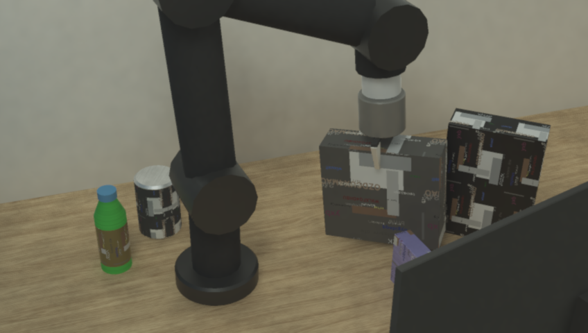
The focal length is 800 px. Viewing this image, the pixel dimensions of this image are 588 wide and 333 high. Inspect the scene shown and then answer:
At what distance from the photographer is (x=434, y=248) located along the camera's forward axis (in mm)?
1324

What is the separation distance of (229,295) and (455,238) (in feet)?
1.379

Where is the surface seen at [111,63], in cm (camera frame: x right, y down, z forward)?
(-31.9, -18.1, 139.5)

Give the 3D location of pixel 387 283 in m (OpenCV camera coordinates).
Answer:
(0.151, 0.188, 1.281)

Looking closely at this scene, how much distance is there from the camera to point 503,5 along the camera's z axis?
63.10 inches

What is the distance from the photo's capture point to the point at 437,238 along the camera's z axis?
1313mm

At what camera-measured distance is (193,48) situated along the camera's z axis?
3.362 ft

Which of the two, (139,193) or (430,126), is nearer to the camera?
(139,193)

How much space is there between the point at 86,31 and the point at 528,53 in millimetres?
911

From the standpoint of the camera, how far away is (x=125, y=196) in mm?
1485

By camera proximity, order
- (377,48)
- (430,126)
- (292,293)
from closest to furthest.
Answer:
(377,48) → (292,293) → (430,126)

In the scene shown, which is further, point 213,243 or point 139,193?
point 139,193

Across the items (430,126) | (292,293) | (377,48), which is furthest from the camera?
(430,126)

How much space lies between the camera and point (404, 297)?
658mm

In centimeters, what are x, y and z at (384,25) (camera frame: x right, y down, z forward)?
(12.8, -20.0, 112.8)

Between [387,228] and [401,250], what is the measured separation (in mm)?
108

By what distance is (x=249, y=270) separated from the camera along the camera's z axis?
1.250m

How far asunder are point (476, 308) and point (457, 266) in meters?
0.073

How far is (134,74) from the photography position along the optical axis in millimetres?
1419

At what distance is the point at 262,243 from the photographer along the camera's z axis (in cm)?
136.7

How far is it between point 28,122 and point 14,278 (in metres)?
0.284

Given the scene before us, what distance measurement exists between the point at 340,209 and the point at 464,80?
1.617ft

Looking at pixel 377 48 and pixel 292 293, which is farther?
pixel 292 293
